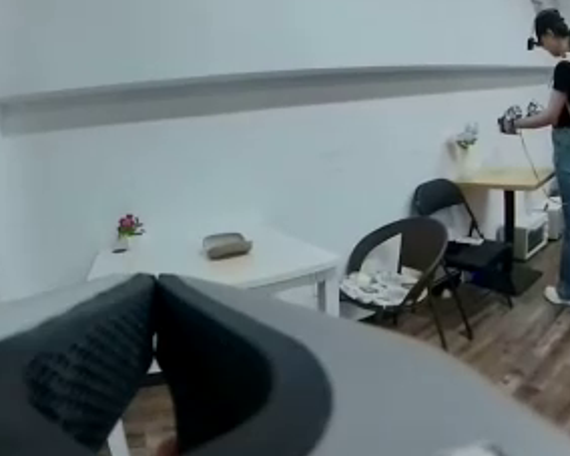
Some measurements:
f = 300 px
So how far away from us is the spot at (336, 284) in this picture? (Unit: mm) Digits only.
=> 1128
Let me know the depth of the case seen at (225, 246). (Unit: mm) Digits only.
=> 1123
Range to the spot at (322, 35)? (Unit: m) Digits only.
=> 1.409
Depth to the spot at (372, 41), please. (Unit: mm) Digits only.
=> 1562
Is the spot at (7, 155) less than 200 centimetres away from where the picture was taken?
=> Yes.
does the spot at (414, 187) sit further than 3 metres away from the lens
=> No.
